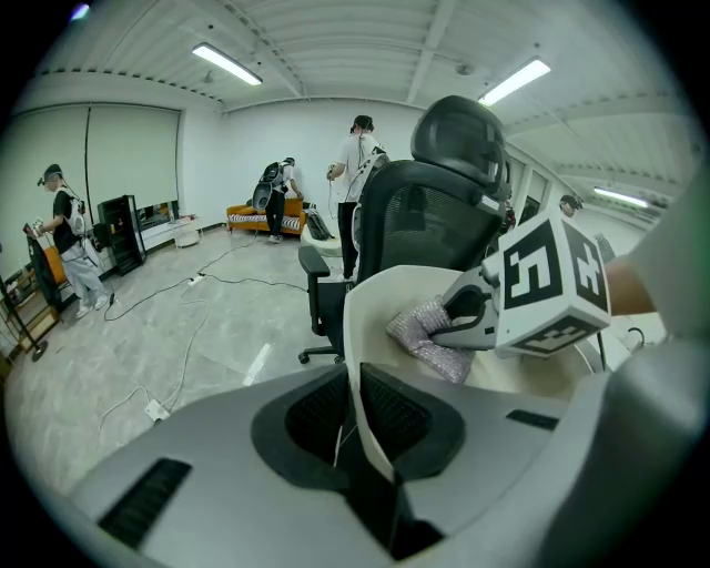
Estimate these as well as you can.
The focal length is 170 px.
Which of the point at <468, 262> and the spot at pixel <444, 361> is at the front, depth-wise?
the spot at pixel <444, 361>
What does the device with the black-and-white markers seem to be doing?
Handling a piece of bubble wrap
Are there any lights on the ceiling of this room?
Yes, there are long bright lights on the ceiling.
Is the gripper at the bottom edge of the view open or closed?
Slightly open
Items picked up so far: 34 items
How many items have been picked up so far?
So far, 34 items have been picked up.
